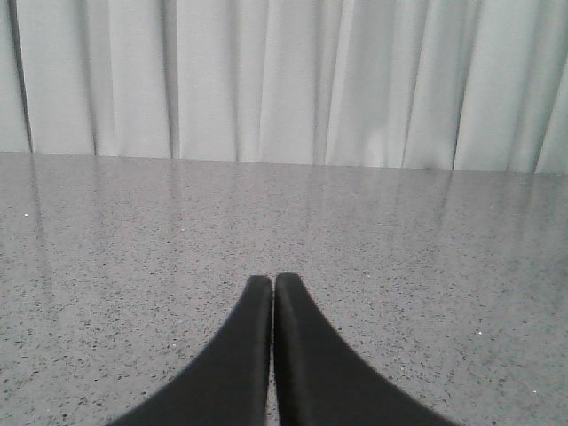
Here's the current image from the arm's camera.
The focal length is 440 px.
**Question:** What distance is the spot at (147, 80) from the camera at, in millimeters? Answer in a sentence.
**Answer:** It's 729 mm away.

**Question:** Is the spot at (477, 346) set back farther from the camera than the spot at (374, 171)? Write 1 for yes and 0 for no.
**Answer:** 0

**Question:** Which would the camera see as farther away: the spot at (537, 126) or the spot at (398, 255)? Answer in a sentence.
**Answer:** The spot at (537, 126) is the more distant one.

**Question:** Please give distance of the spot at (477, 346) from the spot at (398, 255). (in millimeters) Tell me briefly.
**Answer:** About 146 mm apart.

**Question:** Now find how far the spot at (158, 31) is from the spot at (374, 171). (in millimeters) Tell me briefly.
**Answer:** Close to 427 mm.

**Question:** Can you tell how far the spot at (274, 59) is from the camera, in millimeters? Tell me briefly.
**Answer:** About 721 mm from the camera.

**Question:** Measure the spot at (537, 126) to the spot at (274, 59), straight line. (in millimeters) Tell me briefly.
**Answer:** Close to 481 mm.

